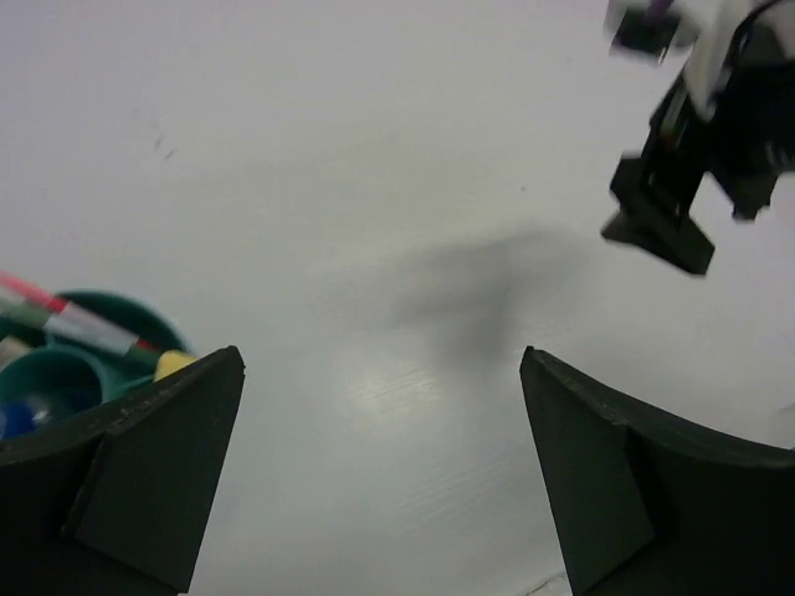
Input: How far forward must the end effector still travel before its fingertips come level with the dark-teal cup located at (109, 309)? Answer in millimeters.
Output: 117 millimeters more.
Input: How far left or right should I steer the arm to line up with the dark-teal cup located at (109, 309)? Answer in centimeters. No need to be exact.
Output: 18 centimeters left, more or less.
